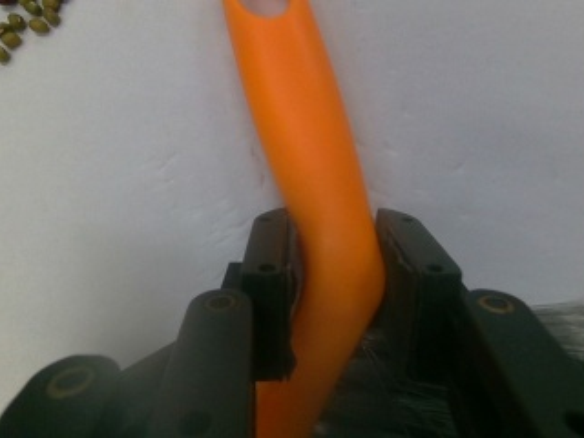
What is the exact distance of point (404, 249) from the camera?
0.08 meters

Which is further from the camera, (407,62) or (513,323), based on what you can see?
(407,62)

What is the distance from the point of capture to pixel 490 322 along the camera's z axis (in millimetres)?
62

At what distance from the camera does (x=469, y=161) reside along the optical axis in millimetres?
112

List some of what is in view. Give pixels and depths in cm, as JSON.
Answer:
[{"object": "brush", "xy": [318, 183], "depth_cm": 8.4}]

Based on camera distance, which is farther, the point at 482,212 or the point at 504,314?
the point at 482,212

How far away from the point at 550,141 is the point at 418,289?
0.07m

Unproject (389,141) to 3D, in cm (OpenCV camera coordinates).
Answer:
(2.8, -2.2, 11.4)

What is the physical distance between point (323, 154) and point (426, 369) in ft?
0.16

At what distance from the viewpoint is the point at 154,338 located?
0.11 m

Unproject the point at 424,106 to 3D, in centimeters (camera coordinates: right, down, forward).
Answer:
(3.9, -3.3, 11.5)

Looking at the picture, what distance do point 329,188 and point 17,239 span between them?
93 millimetres

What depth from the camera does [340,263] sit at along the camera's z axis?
0.08m

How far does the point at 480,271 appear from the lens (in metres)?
0.11

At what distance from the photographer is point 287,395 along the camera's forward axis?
0.08 meters

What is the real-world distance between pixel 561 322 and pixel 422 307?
0.196ft

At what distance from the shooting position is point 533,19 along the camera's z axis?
0.385 ft
